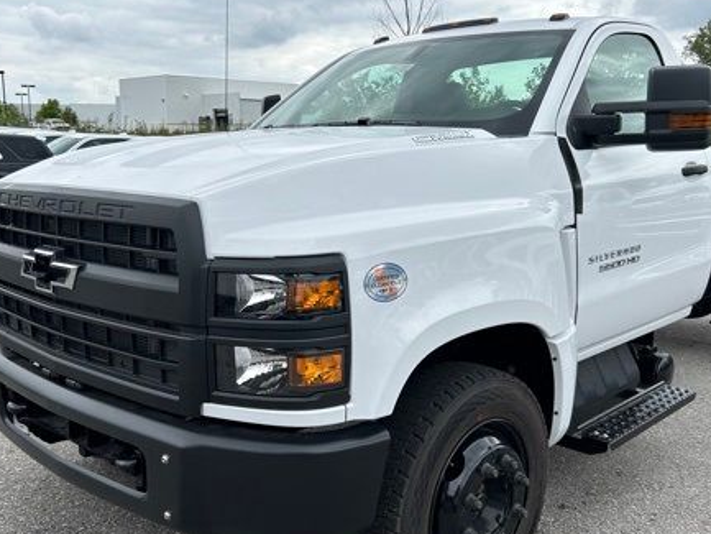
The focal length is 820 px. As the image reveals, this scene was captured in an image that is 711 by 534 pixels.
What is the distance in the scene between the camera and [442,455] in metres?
2.39

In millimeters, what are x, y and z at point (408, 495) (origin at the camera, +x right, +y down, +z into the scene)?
(149, 644, 2302)

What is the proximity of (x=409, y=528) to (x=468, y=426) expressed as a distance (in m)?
0.35

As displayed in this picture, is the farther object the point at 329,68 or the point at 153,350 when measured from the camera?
the point at 329,68

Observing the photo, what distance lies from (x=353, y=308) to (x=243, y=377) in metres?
0.34

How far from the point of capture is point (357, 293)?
6.96 feet

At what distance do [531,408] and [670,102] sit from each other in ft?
3.88

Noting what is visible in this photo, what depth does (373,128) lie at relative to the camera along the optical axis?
3.16 m

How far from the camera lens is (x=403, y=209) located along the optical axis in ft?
7.76

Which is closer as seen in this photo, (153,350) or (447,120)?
(153,350)

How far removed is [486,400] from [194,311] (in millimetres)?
942

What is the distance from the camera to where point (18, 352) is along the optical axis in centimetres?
286

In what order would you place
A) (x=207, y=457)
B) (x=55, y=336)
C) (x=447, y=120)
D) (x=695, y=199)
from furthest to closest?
(x=695, y=199), (x=447, y=120), (x=55, y=336), (x=207, y=457)

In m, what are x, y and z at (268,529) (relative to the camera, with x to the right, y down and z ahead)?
(-0.23, 0.70, 2.19)

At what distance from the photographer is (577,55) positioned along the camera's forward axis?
322cm

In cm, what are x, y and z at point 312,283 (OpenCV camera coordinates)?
(-11, 4, 208)

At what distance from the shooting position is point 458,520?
8.24 feet

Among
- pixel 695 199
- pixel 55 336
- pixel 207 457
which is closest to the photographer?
pixel 207 457

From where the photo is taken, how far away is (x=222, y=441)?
215 centimetres

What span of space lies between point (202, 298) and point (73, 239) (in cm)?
62

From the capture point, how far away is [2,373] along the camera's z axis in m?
2.86

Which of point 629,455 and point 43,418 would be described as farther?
point 629,455

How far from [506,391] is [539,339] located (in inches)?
15.3
